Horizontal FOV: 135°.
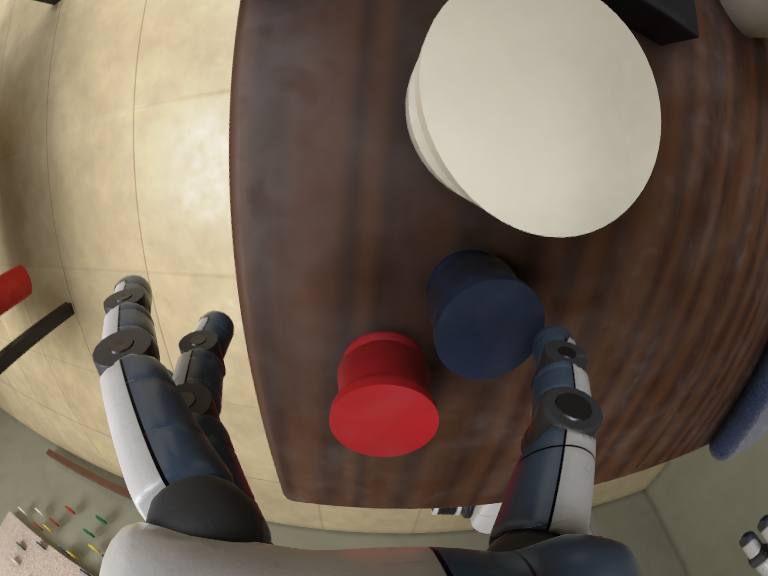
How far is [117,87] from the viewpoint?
71.2 centimetres

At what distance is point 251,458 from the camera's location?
1.406 m

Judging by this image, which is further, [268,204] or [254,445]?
[254,445]

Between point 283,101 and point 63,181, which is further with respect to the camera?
point 63,181

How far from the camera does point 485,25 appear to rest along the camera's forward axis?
0.076m

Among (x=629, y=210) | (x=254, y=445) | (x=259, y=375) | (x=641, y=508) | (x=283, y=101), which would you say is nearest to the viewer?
(x=283, y=101)

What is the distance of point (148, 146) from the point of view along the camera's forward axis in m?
0.815

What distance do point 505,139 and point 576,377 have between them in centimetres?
8.3

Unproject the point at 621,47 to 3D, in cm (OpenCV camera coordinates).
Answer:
(8.8, -8.9, 7.4)

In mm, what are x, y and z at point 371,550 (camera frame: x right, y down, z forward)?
(-2, 34, 33)

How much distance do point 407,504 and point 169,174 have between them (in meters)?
1.102

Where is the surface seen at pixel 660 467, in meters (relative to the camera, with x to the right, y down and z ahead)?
(2.259, 1.467, 1.676)

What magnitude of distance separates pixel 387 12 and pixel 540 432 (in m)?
0.201

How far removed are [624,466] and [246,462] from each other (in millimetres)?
1671

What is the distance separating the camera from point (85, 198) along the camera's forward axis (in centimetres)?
86.6

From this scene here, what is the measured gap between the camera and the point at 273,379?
0.224 meters

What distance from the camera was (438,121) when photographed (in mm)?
90

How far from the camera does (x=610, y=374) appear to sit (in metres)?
0.228

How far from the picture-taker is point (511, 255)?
0.186 m

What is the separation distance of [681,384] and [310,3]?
470 millimetres

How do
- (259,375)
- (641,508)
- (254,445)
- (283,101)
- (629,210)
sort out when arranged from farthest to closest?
(641,508) → (254,445) → (259,375) → (629,210) → (283,101)

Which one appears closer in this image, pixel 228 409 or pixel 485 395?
pixel 485 395

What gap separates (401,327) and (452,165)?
128 millimetres
